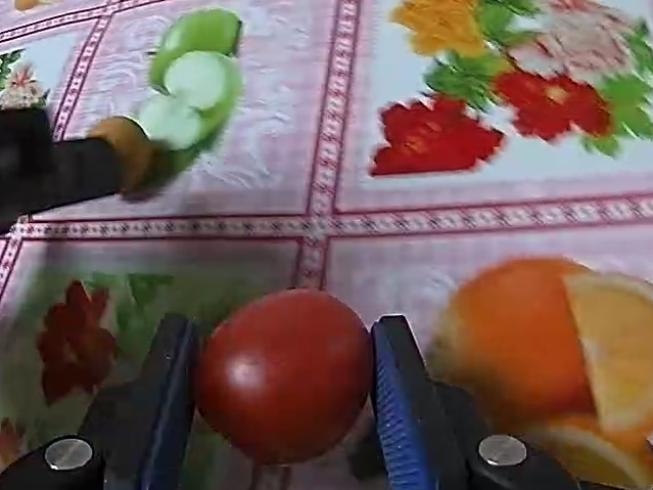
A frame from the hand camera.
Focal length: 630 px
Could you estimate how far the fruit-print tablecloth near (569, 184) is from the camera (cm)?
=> 16.1 centimetres or so.
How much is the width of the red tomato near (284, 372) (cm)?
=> Something like 3.4 centimetres.
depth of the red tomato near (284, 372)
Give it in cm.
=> 10.6 centimetres from the camera.
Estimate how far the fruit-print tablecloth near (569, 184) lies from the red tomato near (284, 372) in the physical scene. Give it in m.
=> Straight line: 0.102 metres.
